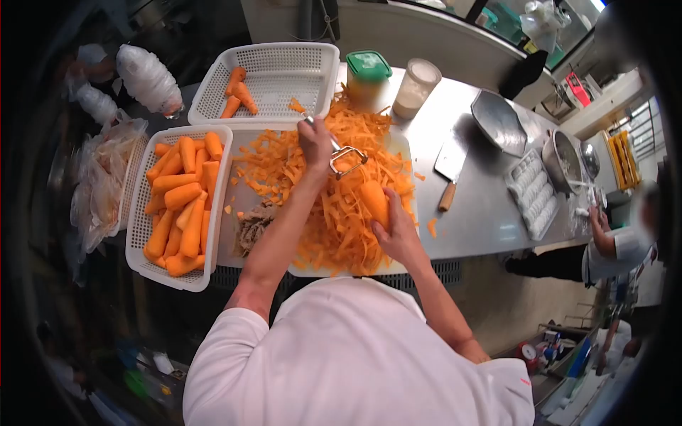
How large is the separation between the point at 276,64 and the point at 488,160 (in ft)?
2.809

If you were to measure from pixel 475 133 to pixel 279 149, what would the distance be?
67.7 centimetres

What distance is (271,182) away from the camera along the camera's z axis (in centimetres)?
58.7

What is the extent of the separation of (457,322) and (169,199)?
26.37 inches

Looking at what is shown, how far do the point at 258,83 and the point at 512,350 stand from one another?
116.72 inches

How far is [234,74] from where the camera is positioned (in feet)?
1.968

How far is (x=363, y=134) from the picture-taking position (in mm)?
503

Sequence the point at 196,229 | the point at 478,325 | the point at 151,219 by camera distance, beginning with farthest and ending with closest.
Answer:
the point at 478,325
the point at 151,219
the point at 196,229

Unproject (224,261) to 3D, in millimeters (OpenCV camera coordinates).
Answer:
(-340, 145, 562)

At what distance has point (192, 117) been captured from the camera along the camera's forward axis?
1.637 feet

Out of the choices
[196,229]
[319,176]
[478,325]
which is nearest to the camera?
[319,176]

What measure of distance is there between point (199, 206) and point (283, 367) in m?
0.421

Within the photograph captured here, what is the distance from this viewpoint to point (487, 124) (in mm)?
699

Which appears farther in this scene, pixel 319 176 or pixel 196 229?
pixel 196 229

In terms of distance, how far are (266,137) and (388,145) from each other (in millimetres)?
363

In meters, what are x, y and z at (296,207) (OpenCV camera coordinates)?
(-0.076, -0.009, 0.373)

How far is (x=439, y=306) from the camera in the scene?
0.334 m

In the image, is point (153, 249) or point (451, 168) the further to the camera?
point (451, 168)

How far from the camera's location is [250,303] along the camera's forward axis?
10.34 inches

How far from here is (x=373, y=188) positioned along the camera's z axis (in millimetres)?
388

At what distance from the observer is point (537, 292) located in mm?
1490

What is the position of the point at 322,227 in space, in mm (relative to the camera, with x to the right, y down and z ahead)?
(-46, 35, 531)
